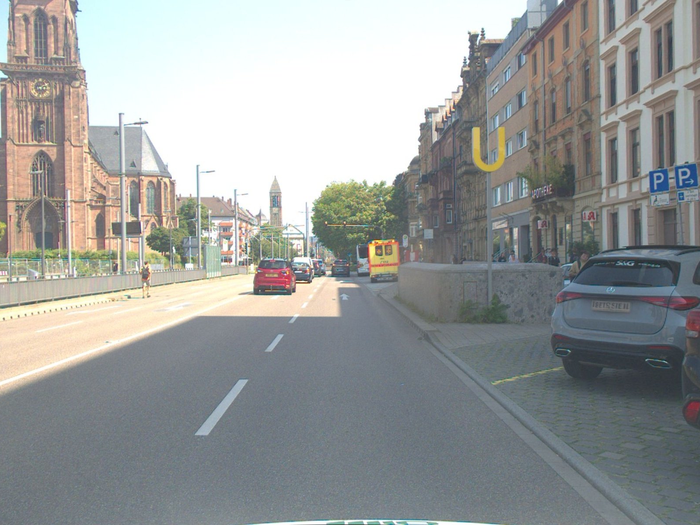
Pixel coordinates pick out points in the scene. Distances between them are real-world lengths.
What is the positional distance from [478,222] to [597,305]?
196ft

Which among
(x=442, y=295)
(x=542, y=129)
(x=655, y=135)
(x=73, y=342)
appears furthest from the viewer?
(x=542, y=129)

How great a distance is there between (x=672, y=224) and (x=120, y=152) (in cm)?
2641

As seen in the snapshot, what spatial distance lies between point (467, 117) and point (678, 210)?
154ft

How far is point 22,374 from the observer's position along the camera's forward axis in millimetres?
9466

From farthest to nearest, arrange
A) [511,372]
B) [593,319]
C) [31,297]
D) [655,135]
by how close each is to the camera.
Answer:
[655,135] > [31,297] > [511,372] > [593,319]

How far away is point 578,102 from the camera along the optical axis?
39.2 meters

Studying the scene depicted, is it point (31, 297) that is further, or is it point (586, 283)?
point (31, 297)

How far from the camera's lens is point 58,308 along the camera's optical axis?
25.7 m

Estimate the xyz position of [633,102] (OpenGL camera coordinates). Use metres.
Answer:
(12.91, 6.98, -32.28)

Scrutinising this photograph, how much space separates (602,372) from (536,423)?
2.91 metres

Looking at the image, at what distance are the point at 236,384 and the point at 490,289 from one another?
959 centimetres

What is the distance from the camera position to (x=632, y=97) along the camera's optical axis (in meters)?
32.2

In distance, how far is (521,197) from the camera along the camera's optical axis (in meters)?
53.0

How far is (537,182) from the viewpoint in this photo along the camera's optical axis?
44.7 meters

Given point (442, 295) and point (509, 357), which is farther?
point (442, 295)

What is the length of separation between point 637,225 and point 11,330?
2679cm

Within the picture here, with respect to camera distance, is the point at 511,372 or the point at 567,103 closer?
the point at 511,372

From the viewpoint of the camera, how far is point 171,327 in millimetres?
16645

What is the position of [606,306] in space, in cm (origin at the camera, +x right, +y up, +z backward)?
(298, -49, -822)

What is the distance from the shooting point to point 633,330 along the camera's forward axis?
25.4ft

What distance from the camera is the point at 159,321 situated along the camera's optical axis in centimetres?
1859

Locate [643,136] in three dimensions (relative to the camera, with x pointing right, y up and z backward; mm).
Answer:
(12978, 5312, -31306)
